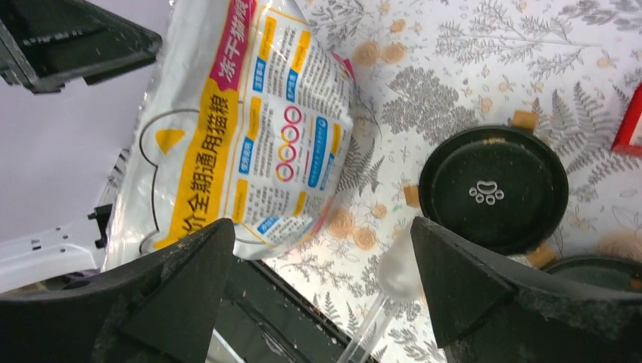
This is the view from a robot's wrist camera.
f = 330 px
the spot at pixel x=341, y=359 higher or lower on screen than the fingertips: lower
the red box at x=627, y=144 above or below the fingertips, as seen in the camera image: above
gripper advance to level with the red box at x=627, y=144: 5 in
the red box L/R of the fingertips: right
